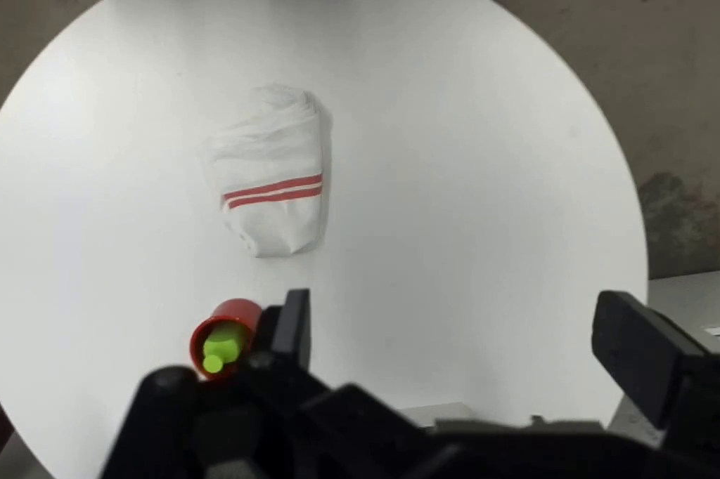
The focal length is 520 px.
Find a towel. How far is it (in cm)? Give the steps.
Location: (278, 154)
Endpoints: (264, 86), (271, 257)
Size in the image = sqrt((271 - 264)**2 + (257 - 86)**2) = 171 px
Real size ~ 20.9 cm
Distance from the camera = focal length * real size / size in the image = 520 * 20.9 / 171 = 63.6 cm
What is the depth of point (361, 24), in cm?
59.6
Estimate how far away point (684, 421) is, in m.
0.092
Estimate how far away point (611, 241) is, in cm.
65.0
